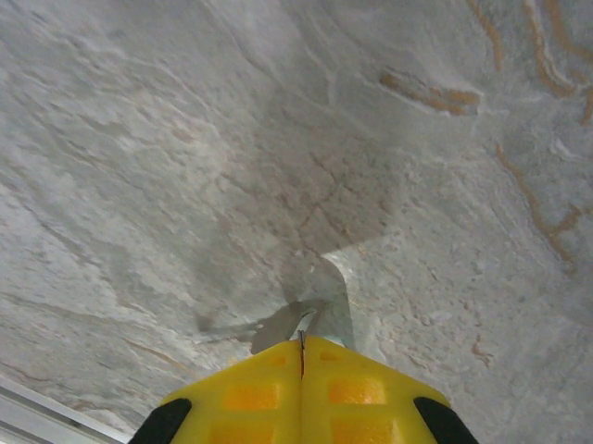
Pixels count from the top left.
> depth from camera for the spot at (516, 113)
about 8.4 centimeters
> Checking: how far is the spot at (305, 174) from the spot at (376, 144)?
about 2.0 centimeters
> Is it the spot at (125, 279) or the spot at (305, 174) that's farther from the camera?
the spot at (125, 279)
> Check: the spot at (574, 241) nearer than 7 centimeters to camera?
nope
> Could you estimate how far the spot at (394, 189) is from the camera?
about 9.6 centimeters
